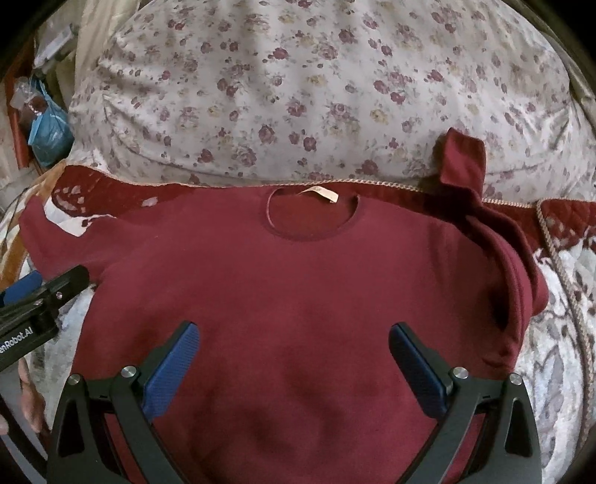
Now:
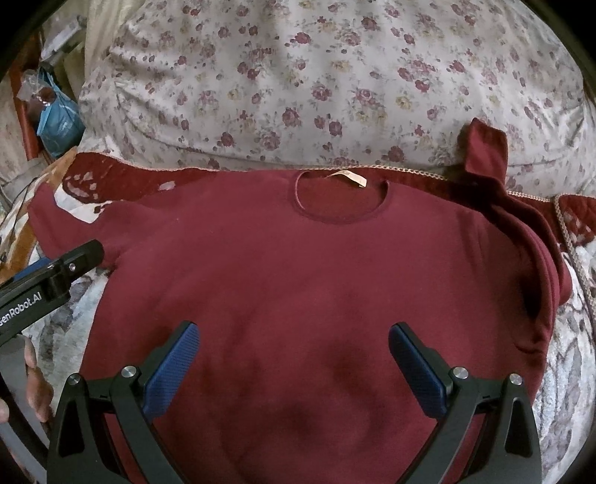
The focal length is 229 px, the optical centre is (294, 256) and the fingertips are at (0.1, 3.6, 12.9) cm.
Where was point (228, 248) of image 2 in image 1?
[202, 265]
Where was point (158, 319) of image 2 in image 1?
[140, 330]
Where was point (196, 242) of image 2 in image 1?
[173, 259]
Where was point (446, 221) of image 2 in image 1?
[416, 234]
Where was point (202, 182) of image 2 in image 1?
[181, 200]
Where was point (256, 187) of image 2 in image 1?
[231, 204]
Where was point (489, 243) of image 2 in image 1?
[458, 255]
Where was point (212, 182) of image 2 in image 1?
[190, 199]
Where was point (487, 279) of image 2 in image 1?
[455, 292]
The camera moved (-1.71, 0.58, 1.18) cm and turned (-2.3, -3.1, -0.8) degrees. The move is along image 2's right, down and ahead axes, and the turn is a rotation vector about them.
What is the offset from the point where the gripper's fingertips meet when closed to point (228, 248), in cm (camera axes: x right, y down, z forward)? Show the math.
Match in image 1: (202, 265)
Lens distortion: too large to triangulate
Depth ~ 18.8 cm
Right of the camera ~ -5.6 cm
Down from the camera ~ -0.7 cm
From the fingertips = (right, down, depth) - fingertips = (-5.6, -0.7, 18.8) - (0.1, 3.6, 12.9) = (-5.7, -4.3, 5.9) cm
Would closing now pinch that exact spot? no
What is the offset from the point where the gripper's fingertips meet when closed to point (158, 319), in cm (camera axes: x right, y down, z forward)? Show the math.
Match in image 1: (140, 330)
Lens distortion: too large to triangulate
Depth ~ 14.2 cm
Right of the camera ~ -9.9 cm
Down from the camera ~ 4.6 cm
From the fingertips = (right, down, depth) - fingertips = (-9.9, 4.6, 14.2) - (0.1, 3.6, 12.9) = (-10.0, 1.0, 1.3) cm
Would closing now pinch that exact spot? no
